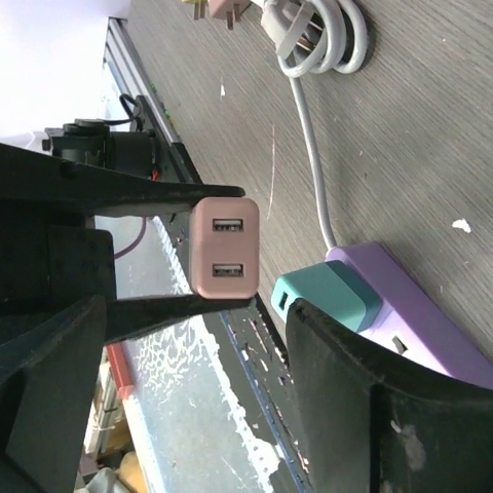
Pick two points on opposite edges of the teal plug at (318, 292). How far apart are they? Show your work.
Real span ≈ 5.8 cm
Edge pixels: (276, 286), (381, 301)
Apparent span = √((381 - 276)² + (301 - 286)²) = 106 px
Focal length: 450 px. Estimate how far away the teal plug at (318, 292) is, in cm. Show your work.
Distance = focal length × real span / apparent span = 450 × 5.8 / 106 = 24.6 cm
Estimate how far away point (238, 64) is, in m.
0.407
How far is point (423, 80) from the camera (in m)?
0.242
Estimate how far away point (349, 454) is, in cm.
8.5
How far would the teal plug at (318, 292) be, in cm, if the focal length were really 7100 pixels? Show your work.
Distance = focal length × real span / apparent span = 7100 × 5.8 / 106 = 388.5 cm
